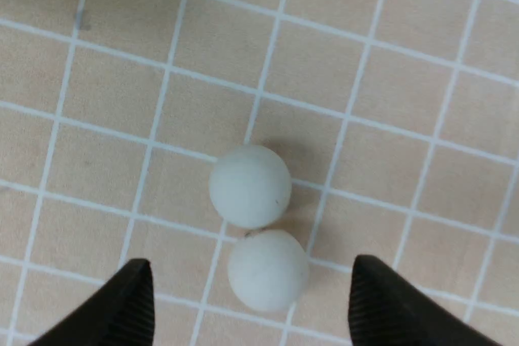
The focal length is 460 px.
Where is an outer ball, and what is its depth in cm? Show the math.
Location: (267, 269)
Endpoints: (264, 230), (272, 312)
Span in pixels = √((272 - 264)² + (312 - 230)²) = 82 px
True span ≈ 3.7 cm
Depth = focal length × true span / span in pixels = 460 × 3.7 / 82 = 20.8 cm
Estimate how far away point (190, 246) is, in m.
0.242
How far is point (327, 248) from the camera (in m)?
0.246
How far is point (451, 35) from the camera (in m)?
0.235
